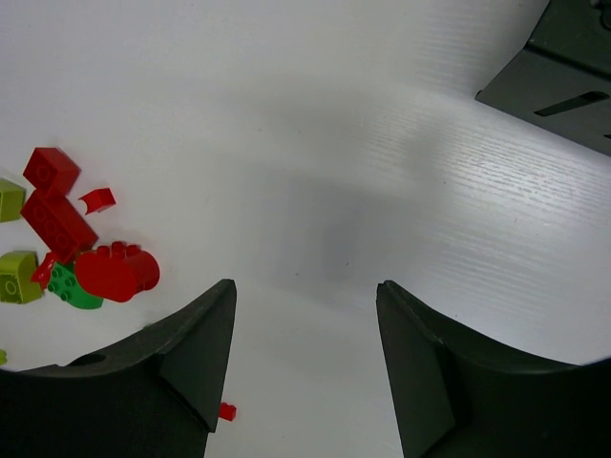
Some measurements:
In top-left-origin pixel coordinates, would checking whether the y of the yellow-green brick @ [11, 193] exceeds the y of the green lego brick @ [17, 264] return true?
no
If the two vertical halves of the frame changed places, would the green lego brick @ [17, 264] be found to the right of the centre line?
yes
